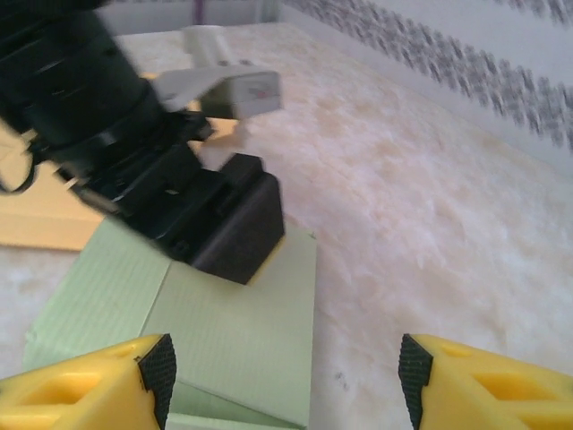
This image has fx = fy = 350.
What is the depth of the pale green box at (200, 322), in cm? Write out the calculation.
Actual span ≈ 14.8 cm
Endpoints: (40, 315), (311, 327)
Span in the image = √((311 − 40)² + (327 − 315)²) = 271 px
Distance from the camera = focal length × actual span / span in the image = 350 × 14.8 / 271 = 19.1 cm
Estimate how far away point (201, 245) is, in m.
0.156
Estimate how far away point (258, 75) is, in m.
0.206
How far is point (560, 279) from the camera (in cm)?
35.9
